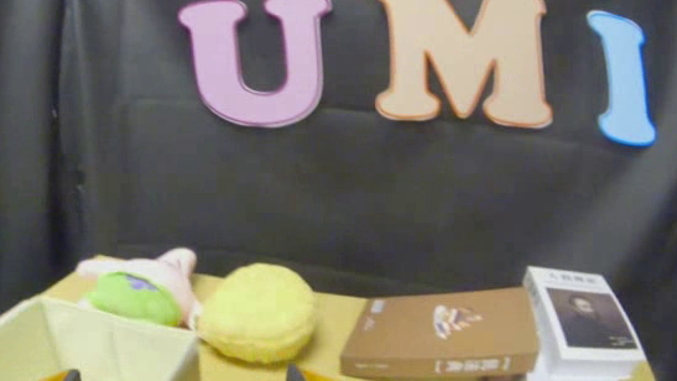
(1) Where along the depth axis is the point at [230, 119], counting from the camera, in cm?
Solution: 82.0 centimeters from the camera.
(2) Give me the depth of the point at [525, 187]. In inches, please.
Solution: 30.0 inches or so.
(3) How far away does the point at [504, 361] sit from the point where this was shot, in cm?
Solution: The point at [504, 361] sits about 43.1 centimeters away.
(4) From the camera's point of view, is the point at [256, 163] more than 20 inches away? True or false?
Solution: True.
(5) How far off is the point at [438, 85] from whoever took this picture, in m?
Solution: Looks like 0.741 meters.
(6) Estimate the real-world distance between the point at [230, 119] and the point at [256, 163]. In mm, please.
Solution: It's about 122 millimeters.
